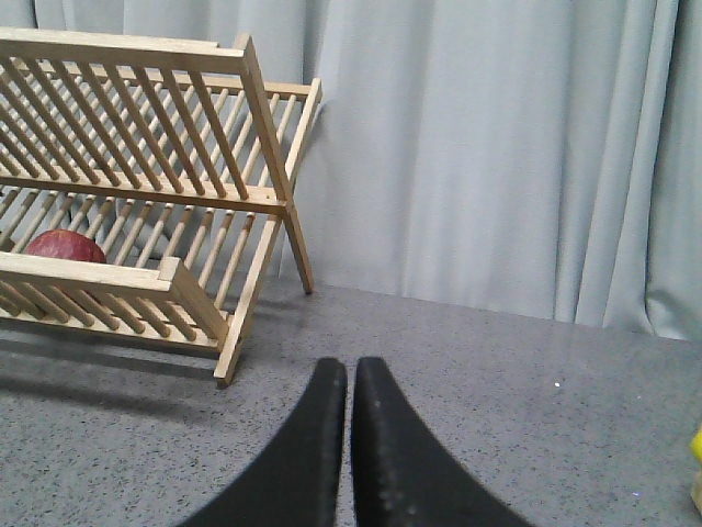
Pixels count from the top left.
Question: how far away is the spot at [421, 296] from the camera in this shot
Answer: It's about 29.0 inches away.

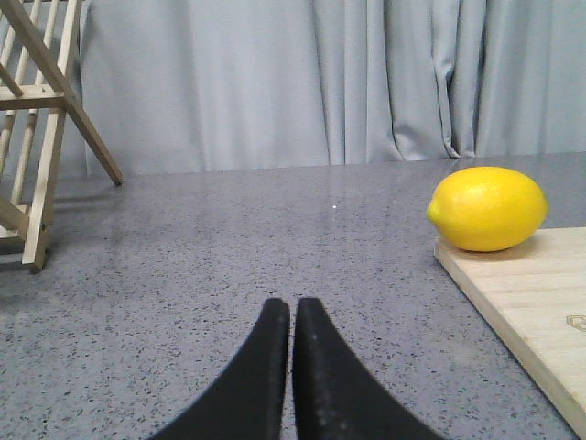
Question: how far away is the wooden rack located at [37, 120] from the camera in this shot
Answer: It's about 18.5 inches away.

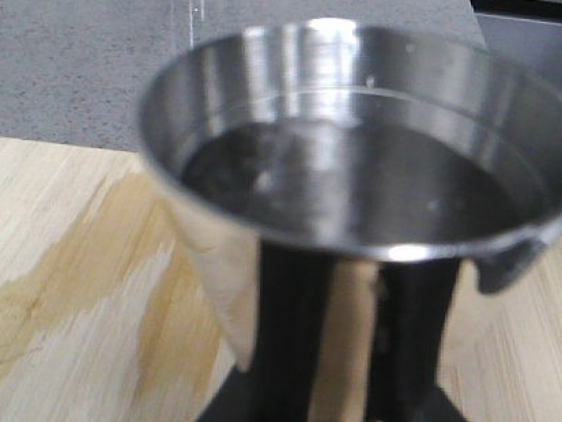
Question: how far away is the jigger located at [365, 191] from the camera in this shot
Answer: It's about 4.6 inches away.

